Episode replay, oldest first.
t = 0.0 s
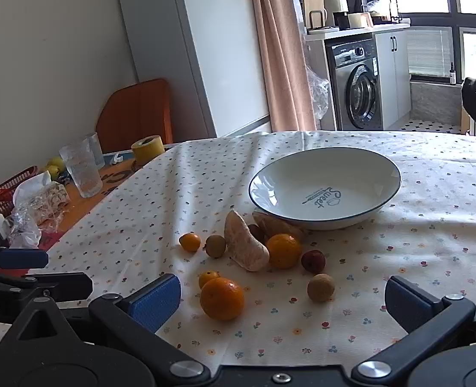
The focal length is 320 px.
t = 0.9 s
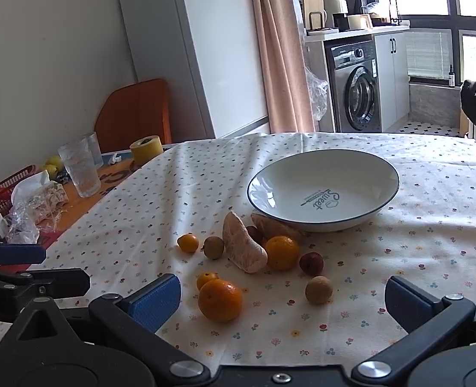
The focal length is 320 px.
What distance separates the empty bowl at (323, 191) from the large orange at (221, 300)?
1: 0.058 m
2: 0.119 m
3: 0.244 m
3: 0.244 m
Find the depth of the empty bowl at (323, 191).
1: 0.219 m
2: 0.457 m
2: 0.457 m
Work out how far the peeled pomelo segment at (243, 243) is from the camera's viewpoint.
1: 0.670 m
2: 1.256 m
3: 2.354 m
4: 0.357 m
4: 0.357 m
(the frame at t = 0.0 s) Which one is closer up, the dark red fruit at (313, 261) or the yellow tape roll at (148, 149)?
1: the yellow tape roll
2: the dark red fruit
2: the dark red fruit
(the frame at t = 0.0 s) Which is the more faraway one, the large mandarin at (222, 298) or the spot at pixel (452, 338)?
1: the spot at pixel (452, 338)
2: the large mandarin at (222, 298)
2: the large mandarin at (222, 298)
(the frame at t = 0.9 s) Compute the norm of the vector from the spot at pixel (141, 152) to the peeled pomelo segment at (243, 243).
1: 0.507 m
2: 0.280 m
1: 0.507 m
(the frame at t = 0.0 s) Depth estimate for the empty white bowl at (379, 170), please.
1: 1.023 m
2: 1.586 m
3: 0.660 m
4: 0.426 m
4: 0.426 m
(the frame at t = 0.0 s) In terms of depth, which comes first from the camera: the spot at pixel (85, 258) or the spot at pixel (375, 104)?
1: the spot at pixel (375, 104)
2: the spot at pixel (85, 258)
2: the spot at pixel (85, 258)
